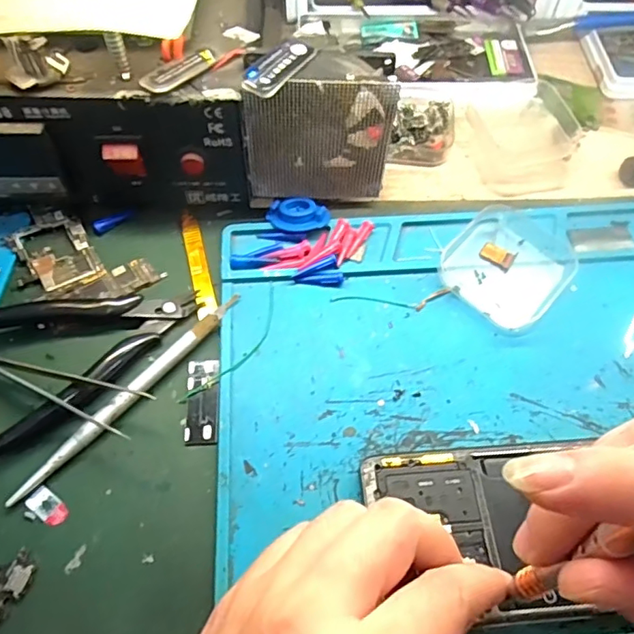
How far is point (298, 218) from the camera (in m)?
0.32
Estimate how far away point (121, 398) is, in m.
0.26
